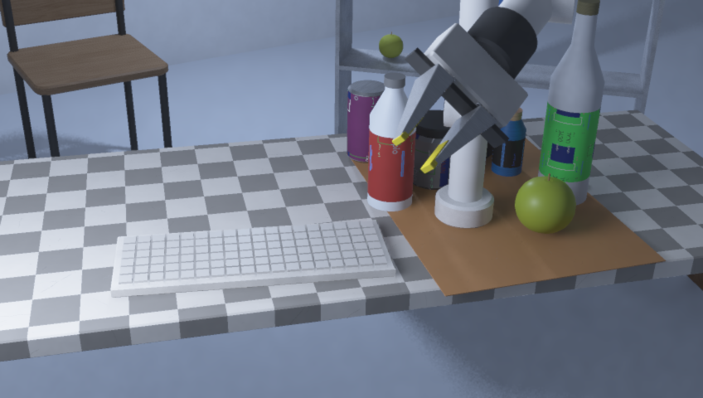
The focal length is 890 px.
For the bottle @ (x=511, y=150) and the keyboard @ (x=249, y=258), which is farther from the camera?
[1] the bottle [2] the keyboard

[1]

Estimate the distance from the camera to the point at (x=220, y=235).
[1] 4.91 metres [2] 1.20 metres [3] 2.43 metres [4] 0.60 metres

[2]

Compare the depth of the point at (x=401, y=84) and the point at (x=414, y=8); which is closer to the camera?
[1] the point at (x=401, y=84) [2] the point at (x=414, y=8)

[1]

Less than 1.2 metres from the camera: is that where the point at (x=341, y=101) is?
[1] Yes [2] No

[2]

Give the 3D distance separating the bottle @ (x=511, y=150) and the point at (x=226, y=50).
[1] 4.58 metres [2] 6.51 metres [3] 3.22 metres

[3]

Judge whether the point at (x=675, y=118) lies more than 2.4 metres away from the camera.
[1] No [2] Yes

[2]

